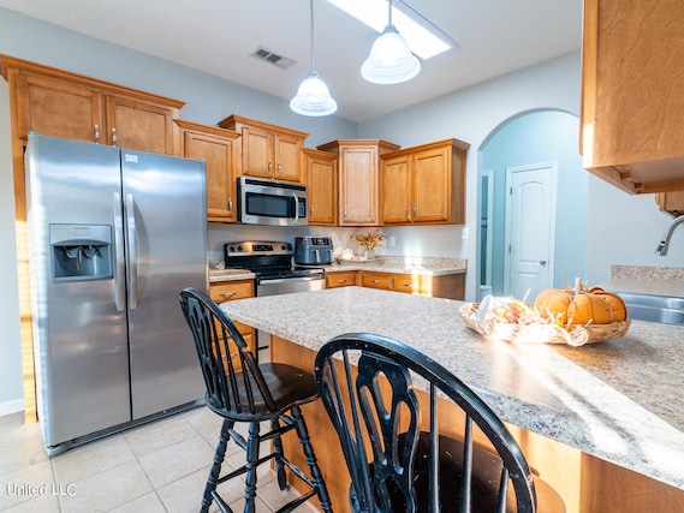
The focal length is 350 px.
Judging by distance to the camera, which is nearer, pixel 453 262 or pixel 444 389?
pixel 444 389

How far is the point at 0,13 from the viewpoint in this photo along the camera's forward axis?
7.92 ft

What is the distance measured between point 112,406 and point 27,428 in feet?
2.15

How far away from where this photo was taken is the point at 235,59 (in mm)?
3003

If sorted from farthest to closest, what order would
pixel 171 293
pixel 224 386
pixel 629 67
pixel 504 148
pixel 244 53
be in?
pixel 504 148
pixel 244 53
pixel 171 293
pixel 224 386
pixel 629 67

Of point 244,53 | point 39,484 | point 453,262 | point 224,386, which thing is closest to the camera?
point 224,386

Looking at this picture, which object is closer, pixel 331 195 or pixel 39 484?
pixel 39 484

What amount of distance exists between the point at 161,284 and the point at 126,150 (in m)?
0.85

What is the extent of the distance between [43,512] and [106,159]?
1772 mm

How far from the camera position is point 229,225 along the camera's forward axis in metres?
3.47

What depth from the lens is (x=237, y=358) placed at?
110 inches

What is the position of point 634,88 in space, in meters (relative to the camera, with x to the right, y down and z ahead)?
(0.55, -0.32, 0.63)

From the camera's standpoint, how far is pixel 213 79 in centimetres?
334

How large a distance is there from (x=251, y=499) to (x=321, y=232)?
3.24 metres

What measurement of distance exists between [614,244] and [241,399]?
9.42 ft

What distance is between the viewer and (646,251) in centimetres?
244

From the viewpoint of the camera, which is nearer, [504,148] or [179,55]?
[179,55]

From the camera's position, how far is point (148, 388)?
2.28 metres

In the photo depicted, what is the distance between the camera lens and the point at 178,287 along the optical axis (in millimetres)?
2380

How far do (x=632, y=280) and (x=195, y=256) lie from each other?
315cm

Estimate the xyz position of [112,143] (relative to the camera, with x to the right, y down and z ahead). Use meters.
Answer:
(-1.59, -0.78, 2.48)

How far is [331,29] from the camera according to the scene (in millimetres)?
2530

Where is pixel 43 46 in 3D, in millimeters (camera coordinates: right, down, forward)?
(-2117, -1498, 2561)
